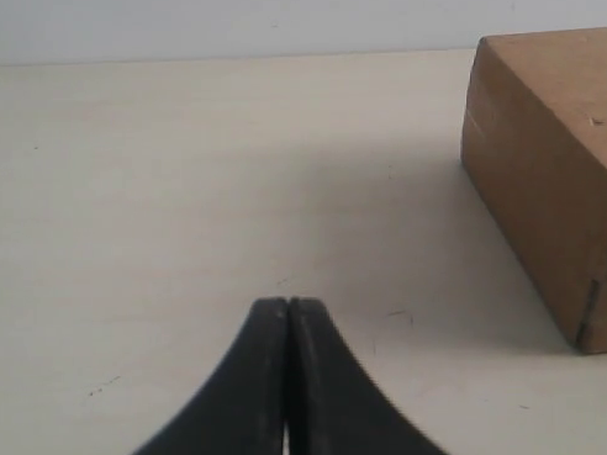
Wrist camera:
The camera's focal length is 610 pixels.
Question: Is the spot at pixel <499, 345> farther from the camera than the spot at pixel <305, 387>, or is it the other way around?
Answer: The spot at pixel <499, 345>.

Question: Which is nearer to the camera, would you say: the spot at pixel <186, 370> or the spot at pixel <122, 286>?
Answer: The spot at pixel <186, 370>.

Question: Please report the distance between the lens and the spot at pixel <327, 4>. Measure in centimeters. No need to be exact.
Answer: Approx. 62 centimeters.

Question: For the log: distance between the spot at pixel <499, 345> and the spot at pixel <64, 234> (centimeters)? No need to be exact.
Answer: Approx. 29 centimeters.

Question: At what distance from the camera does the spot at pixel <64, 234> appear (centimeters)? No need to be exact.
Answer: Approx. 42 centimeters.

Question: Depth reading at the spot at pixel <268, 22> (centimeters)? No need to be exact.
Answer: Approx. 64 centimeters.

